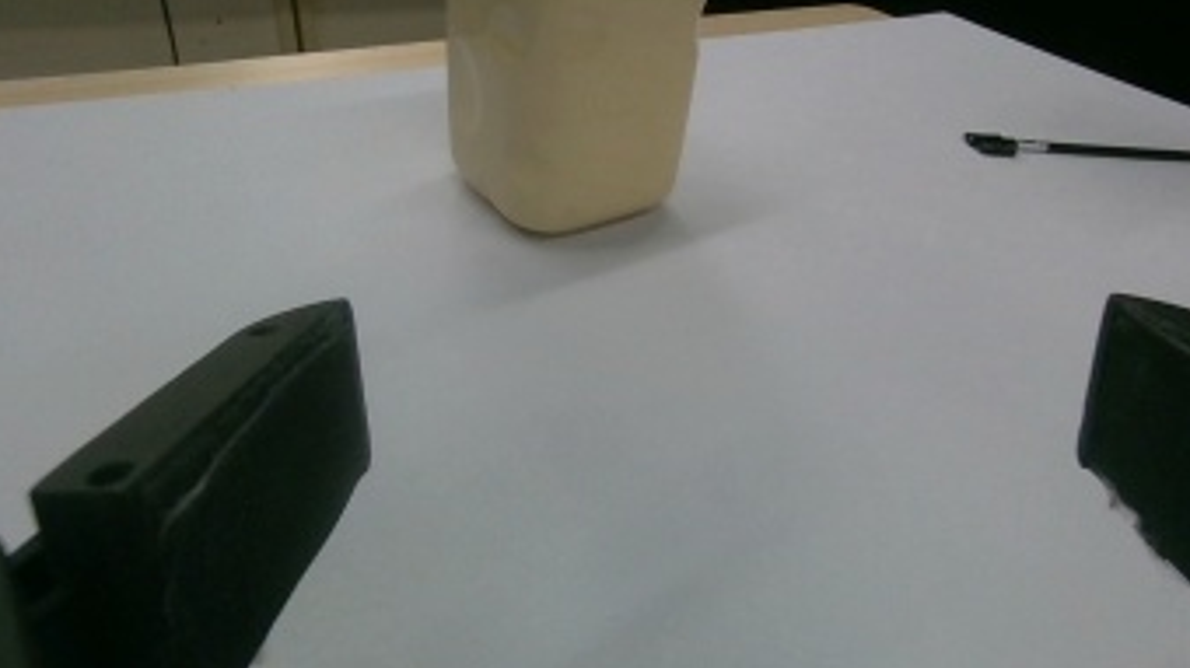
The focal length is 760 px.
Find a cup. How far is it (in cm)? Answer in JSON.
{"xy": [575, 64], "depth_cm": 26.7}
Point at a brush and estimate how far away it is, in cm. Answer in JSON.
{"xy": [1090, 145], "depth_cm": 46.0}
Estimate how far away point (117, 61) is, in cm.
124.2
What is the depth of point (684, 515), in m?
0.209
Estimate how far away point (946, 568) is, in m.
0.205
